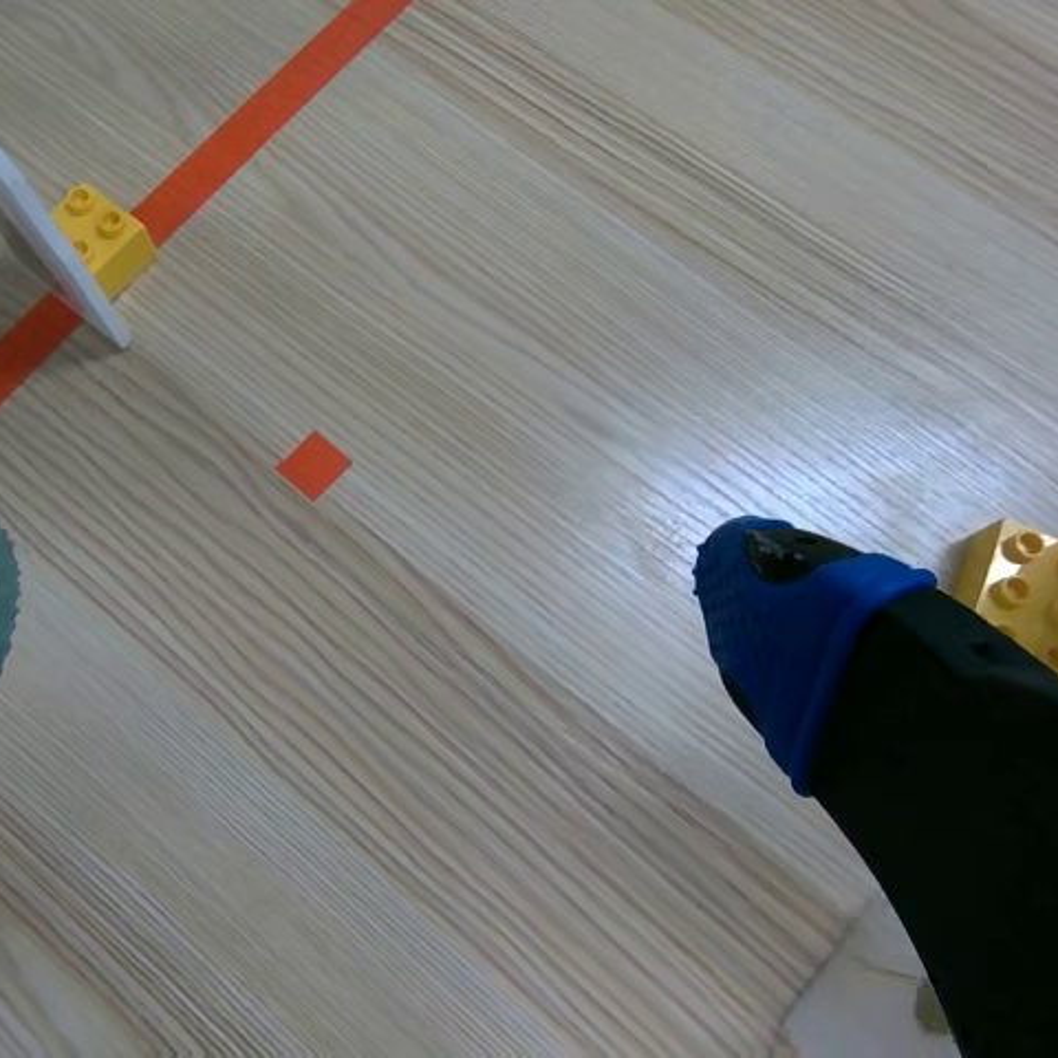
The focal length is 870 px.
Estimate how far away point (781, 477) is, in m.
0.305
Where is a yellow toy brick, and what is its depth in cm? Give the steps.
Location: (106, 236)
Edges: (74, 188), (136, 276)
Size in pixels = √((136 − 74)² + (276 − 188)²) = 108 px
Real size ≈ 3.8 cm
Distance from the camera = focal length × real size ÷ size in pixels = 870 × 3.8 ÷ 108 = 30.6 cm
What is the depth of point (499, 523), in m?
0.303
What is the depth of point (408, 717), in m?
0.287
